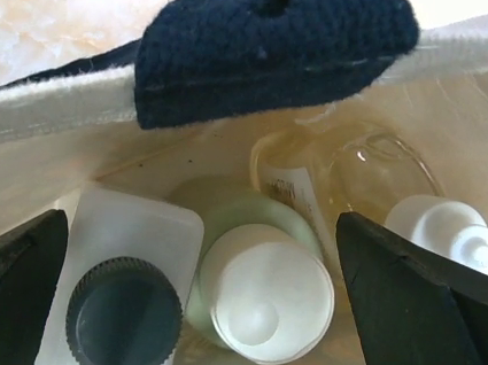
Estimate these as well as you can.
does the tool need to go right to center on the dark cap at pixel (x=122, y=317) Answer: nope
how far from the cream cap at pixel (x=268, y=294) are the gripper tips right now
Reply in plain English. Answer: Distance is 4.4 centimetres.
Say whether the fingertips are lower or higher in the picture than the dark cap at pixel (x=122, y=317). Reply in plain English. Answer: In the picture, the fingertips appear higher than the dark cap at pixel (x=122, y=317).
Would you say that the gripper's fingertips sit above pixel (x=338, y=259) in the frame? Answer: Yep.
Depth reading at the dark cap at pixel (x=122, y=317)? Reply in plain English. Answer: Close to 14.4 centimetres.
